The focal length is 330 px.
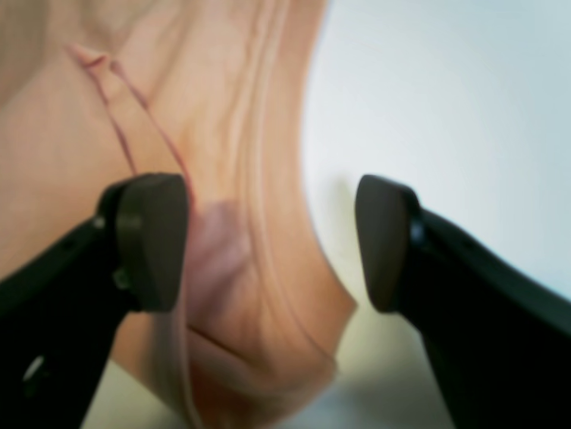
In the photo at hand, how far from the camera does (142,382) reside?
109mm

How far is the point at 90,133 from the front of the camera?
129 mm

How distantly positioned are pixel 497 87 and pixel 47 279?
0.447ft

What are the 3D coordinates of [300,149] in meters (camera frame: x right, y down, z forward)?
(0.005, -0.024, 0.122)

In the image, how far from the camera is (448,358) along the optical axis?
0.07 metres

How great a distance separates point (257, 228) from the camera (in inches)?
4.71

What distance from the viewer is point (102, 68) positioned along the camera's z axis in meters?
0.15

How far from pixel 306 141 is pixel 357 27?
0.05 m

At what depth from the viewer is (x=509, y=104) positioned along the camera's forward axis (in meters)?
0.11

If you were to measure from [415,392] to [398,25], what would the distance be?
0.411 ft

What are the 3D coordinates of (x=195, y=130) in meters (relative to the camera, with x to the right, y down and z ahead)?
(-0.038, -0.035, 0.134)

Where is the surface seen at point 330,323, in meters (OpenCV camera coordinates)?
(0.015, 0.037, 0.111)

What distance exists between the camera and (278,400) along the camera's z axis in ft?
0.36

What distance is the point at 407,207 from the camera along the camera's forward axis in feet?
0.24

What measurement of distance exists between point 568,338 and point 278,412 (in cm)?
9.0

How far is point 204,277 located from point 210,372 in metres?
0.03

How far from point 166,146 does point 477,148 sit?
11.6 cm

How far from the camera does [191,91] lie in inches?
5.41
